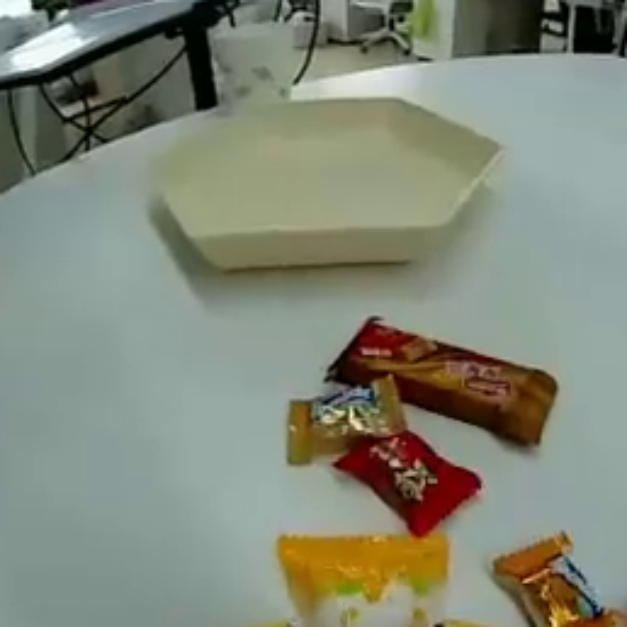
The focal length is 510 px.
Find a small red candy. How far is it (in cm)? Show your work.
Location: (404, 472)
Opposite edges: (372, 440), (452, 512)
Size in the image = √((452 − 372)² + (512 − 440)²) = 108 px
Actual size ≈ 3.5 cm
Depth = focal length × actual size ÷ size in the image = 510 × 3.5 ÷ 108 = 16.5 cm
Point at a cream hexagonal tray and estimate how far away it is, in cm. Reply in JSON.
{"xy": [336, 181], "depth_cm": 30.8}
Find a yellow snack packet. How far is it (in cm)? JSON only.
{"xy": [363, 589], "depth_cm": 13.5}
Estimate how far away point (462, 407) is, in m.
0.19
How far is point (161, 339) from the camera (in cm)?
22.1
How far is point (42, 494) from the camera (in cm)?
16.6
